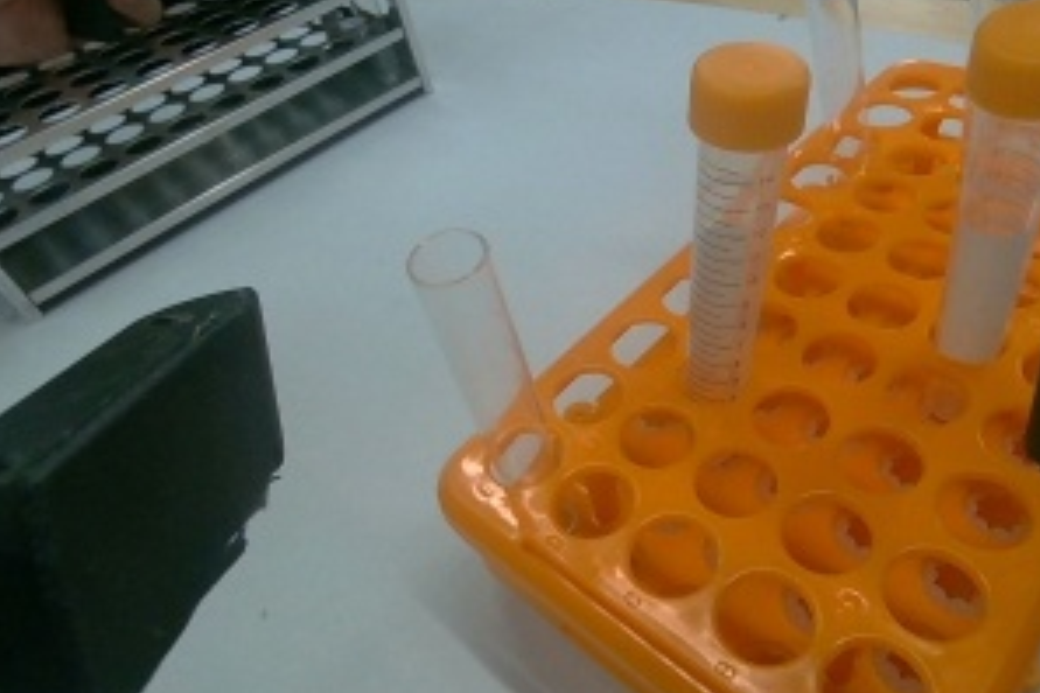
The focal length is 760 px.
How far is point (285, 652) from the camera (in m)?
0.21
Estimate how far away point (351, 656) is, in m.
0.20
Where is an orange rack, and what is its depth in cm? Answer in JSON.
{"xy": [803, 547], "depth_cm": 15.9}
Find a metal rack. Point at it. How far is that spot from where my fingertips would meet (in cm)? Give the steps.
Where the fingertips would meet: at (657, 362), depth: about 11.2 cm
Metal rack: at (61, 162), depth: about 36.0 cm
Ahead = object depth - fingertip depth = 36.0 - 11.2 = 24.8 cm
Right of the fingertips: about -26.5 cm
Down from the fingertips: about -8.1 cm
Total distance = sqrt(ahead^2 + right^2 + down^2) = sqrt(24.8^2 + (-26.5)^2 + (-8.1)^2) = 37.2 cm
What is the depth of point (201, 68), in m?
0.36
